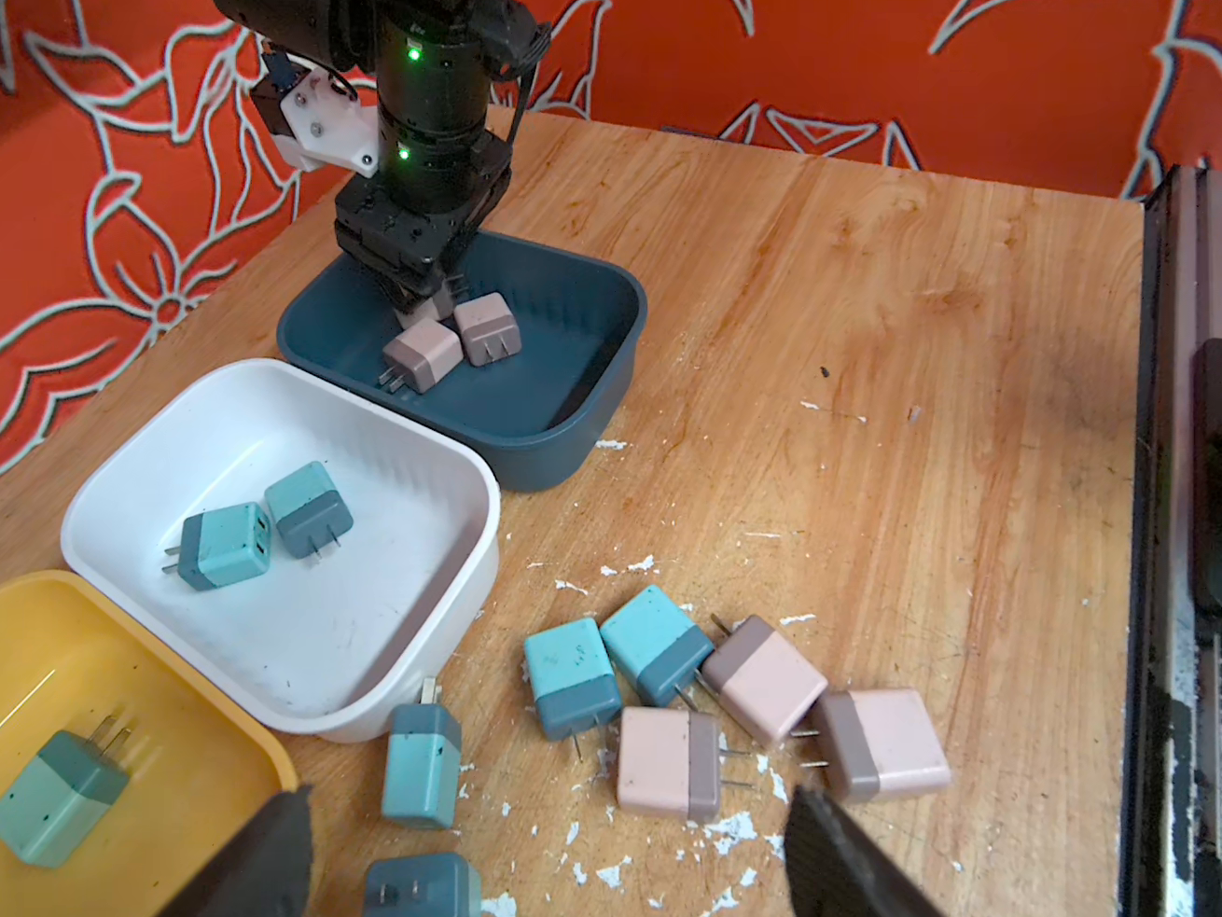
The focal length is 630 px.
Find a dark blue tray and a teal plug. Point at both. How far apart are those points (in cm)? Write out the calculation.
Dark blue tray: pixel (526, 409), depth ≈ 45.0 cm
Teal plug: pixel (66, 787), depth ≈ 30.9 cm
Offset in the image plane ≈ 29.1 cm
Depth offset = 45.0 - 30.9 = 14.1 cm
Distance = √(offset in the image plane² + depth offset²) = √(29.1² + 14.1²) = 32.3 cm
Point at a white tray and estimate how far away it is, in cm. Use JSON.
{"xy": [321, 643], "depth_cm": 36.7}
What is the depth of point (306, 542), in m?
0.39
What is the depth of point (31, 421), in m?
0.51
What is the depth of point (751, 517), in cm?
38.2
